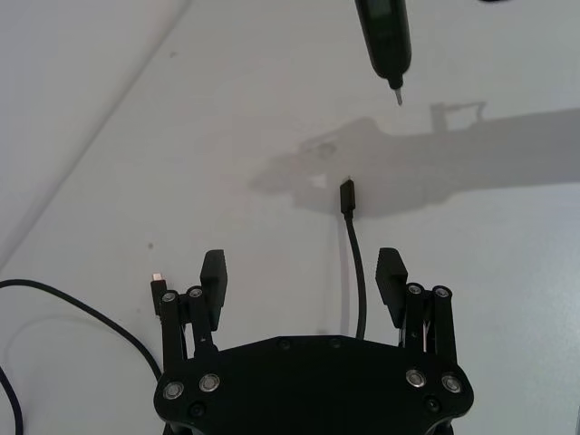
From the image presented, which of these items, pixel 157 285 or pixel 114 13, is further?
pixel 114 13

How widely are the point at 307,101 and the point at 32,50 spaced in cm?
30.8

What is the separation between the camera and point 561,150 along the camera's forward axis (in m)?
0.28

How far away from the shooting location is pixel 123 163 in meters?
0.41

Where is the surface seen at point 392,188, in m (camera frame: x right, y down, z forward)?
(0.088, -0.026, 0.302)

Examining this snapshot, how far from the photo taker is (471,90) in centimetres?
33.0

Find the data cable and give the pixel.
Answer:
[355,263]

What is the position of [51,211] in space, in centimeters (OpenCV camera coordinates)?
(-27.8, -0.9, 41.3)

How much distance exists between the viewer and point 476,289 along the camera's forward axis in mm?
247

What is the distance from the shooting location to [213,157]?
1.244 feet

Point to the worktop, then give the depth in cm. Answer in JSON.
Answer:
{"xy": [507, 300], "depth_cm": 23.7}

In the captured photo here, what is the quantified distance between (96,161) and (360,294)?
35.3 cm

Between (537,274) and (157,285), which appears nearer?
(537,274)

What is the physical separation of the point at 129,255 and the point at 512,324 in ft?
1.05

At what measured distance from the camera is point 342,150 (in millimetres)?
335

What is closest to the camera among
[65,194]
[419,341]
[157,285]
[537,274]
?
[419,341]

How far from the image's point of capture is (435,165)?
301 millimetres

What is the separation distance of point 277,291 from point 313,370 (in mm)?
183

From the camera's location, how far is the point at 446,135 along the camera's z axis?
12.30 inches
